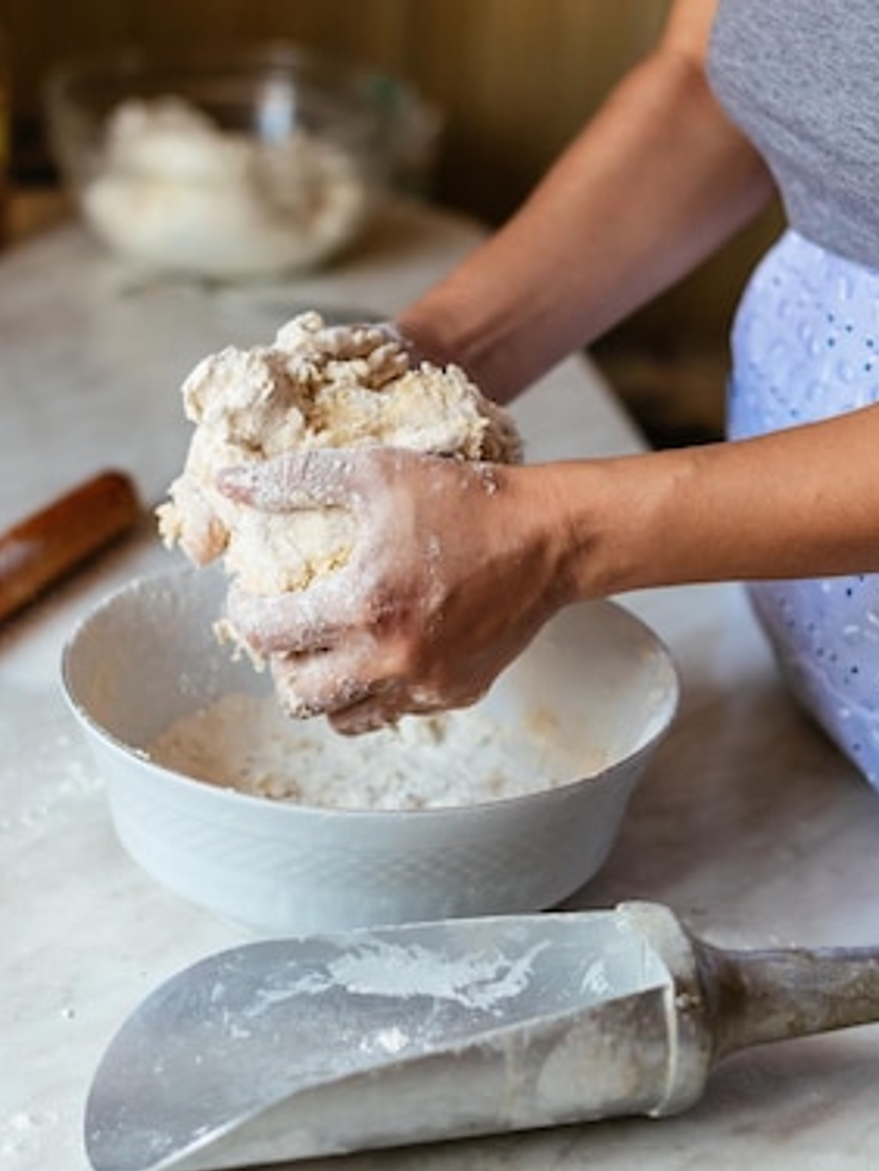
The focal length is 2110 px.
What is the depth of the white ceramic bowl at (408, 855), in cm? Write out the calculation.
Endpoints: (61, 667), (675, 717)
Actual size ≈ 31.7 cm
Size in the image = √((675 - 61)² + (717 - 667)²) = 616 px
Depth = focal length · actual size / size in the image = 2110 · 31.7 / 616 = 108.6 cm
